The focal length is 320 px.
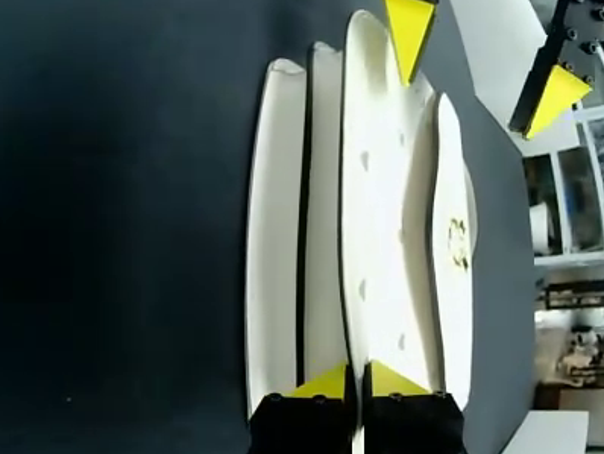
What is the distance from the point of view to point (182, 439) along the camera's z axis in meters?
0.105

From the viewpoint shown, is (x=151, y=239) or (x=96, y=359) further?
(x=151, y=239)

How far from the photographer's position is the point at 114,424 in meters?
0.090

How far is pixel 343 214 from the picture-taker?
0.332 feet

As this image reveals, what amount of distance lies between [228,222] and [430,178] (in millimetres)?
97

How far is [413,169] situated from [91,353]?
155 mm

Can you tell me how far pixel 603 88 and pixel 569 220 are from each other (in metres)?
1.333

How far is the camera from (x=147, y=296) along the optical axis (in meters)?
0.111

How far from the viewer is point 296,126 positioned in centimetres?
15.7

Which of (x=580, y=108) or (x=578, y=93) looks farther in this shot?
(x=580, y=108)

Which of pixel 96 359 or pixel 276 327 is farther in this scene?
pixel 276 327

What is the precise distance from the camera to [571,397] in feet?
7.883

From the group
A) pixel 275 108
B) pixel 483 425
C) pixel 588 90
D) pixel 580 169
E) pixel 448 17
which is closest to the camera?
pixel 588 90

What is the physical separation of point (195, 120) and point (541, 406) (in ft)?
15.034

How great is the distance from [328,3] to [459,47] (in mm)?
309

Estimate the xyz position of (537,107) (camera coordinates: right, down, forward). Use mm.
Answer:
(94, -52, 99)

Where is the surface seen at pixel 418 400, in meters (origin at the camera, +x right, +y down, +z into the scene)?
(0.030, 0.046, 0.073)

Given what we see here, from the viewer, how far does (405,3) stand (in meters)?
0.099

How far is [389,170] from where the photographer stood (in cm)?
12.7

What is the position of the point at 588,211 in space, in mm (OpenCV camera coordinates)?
(2109, -146, 1693)

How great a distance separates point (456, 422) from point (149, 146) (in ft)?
0.458

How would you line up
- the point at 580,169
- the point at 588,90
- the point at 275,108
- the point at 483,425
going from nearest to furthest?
the point at 588,90 → the point at 275,108 → the point at 483,425 → the point at 580,169

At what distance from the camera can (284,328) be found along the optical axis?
5.24 inches
